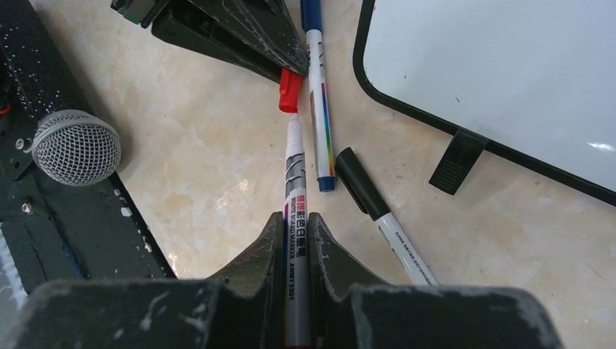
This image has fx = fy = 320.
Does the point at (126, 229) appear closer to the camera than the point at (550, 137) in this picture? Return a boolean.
false
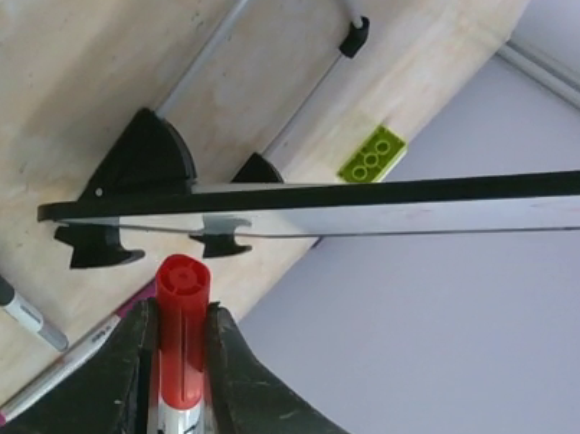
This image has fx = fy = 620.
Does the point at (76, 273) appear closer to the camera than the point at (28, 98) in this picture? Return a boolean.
false
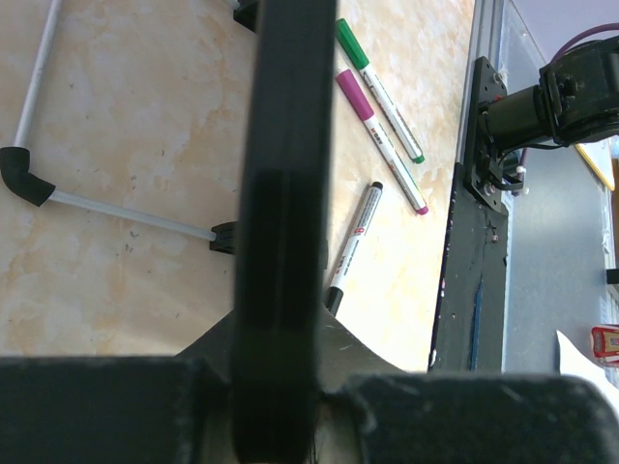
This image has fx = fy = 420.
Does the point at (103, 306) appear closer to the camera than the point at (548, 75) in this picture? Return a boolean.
true
